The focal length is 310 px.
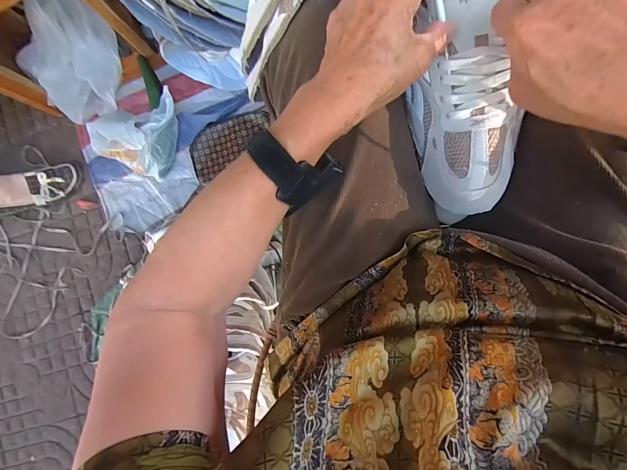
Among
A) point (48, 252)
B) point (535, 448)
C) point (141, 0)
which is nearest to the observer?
point (535, 448)

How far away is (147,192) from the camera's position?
779 mm

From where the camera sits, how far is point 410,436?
0.566 feet

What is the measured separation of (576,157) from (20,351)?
1.168 metres

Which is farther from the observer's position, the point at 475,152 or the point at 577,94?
the point at 475,152

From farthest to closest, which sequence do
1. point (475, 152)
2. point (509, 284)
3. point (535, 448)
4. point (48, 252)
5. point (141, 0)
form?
point (48, 252), point (141, 0), point (475, 152), point (509, 284), point (535, 448)

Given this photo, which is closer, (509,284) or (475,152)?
(509,284)

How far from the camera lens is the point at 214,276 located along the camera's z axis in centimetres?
22.4

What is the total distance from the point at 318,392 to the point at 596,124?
23.6cm

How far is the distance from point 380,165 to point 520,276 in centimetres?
15.5

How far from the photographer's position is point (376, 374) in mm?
203

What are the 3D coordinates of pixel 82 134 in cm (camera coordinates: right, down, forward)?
(-57.9, -25.1, 78.5)

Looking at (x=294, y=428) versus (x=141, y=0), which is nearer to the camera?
(x=294, y=428)

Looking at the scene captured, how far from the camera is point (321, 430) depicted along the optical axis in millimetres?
181

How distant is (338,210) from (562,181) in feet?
0.675

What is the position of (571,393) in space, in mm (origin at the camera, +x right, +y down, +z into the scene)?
(135, 83, 164)

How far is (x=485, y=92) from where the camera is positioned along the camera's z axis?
0.277 meters

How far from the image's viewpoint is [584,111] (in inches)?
7.48

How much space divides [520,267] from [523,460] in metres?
0.160

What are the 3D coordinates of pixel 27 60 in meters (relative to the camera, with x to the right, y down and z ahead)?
(-0.580, -0.353, 0.635)

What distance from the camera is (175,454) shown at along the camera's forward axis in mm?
163

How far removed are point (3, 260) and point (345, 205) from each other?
972mm

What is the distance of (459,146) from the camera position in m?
0.295
